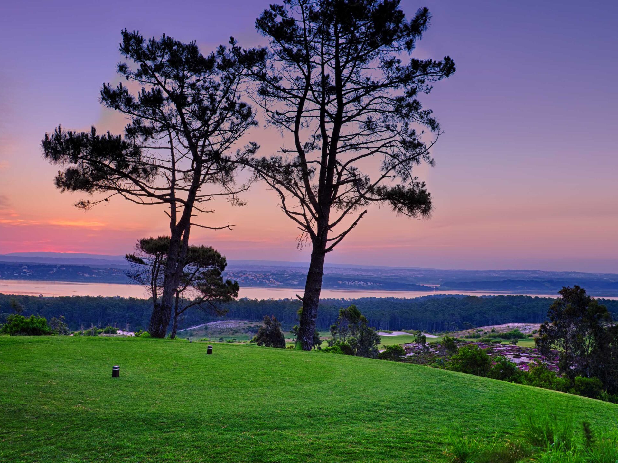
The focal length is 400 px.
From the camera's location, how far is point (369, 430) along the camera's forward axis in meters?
4.20

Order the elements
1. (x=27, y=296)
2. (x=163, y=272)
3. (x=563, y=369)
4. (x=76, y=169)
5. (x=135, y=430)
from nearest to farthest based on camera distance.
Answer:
(x=135, y=430) < (x=76, y=169) < (x=163, y=272) < (x=563, y=369) < (x=27, y=296)

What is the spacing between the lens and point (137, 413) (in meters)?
4.20

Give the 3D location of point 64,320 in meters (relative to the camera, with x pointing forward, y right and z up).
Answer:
(49.26, -31.04, -11.25)

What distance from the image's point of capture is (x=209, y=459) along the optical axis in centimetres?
330

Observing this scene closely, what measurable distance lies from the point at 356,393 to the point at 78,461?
3655 millimetres

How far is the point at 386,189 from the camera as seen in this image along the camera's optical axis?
13994 mm

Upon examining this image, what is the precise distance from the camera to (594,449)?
3.29m

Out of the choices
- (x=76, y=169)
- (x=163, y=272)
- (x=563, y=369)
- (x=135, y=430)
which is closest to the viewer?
(x=135, y=430)

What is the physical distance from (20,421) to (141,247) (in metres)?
22.7

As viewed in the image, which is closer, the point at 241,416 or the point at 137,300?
the point at 241,416

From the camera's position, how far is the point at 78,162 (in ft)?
43.3

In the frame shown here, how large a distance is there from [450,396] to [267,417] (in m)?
2.96

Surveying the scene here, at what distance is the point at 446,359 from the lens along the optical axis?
39.5 meters

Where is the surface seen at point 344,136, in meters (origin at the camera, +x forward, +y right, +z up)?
(14.47, 1.26, 3.43)

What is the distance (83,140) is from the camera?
41.0 feet

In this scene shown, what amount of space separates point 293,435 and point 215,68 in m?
14.9

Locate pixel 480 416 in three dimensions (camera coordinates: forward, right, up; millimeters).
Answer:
(4965, 2068, -2247)

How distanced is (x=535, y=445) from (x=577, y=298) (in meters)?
32.3

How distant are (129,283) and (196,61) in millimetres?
18389

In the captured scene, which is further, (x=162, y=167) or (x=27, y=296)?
(x=27, y=296)

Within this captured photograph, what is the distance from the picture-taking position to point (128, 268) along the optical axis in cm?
3085
